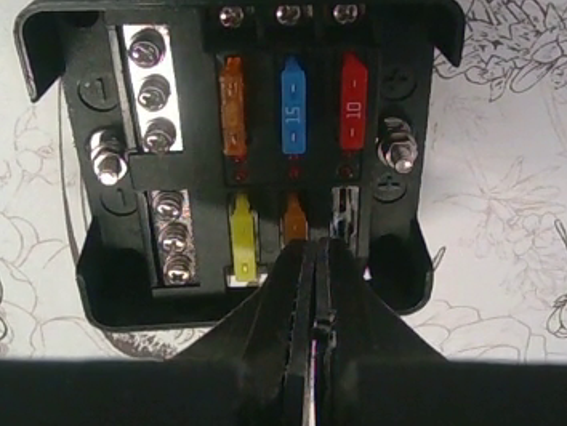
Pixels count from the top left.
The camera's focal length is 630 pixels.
<question>how much distance between gripper fingers and the small orange fuse at pixel (233, 85)
(Unit: m) Number only.</question>
<answer>0.043</answer>
